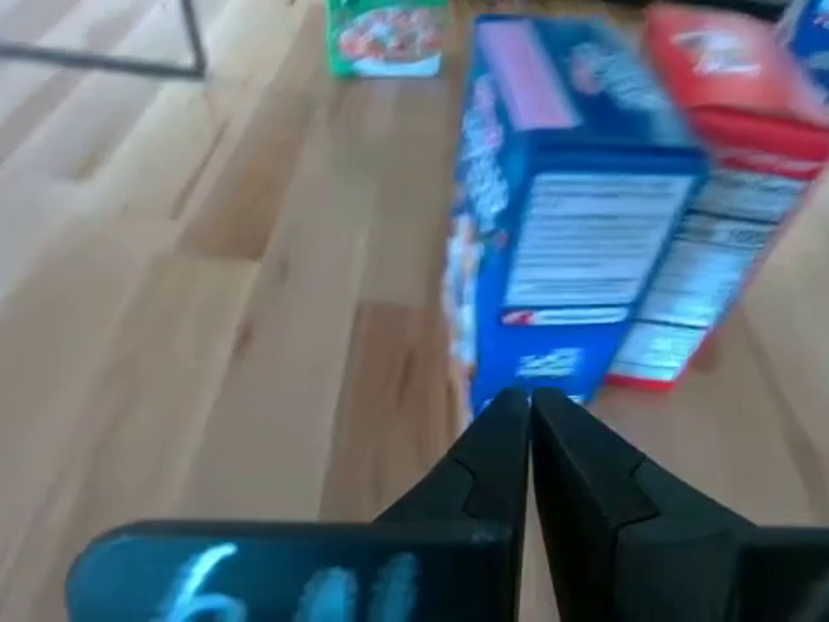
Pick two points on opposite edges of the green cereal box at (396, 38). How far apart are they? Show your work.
Real span ≈ 7.3 cm
Endpoints: (327, 38), (442, 38)
Span in pixels = 442 − 327 = 115 px
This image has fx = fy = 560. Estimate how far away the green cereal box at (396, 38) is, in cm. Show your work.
Distance from the camera = focal length × real span ÷ span in pixels = 560 × 7.3 ÷ 115 = 35.5 cm
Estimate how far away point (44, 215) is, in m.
0.251
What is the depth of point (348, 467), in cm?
19.4
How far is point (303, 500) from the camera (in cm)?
18.4
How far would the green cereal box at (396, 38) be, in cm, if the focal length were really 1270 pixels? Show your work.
Distance from the camera = focal length × real span ÷ span in pixels = 1270 × 7.3 ÷ 115 = 80.6 cm
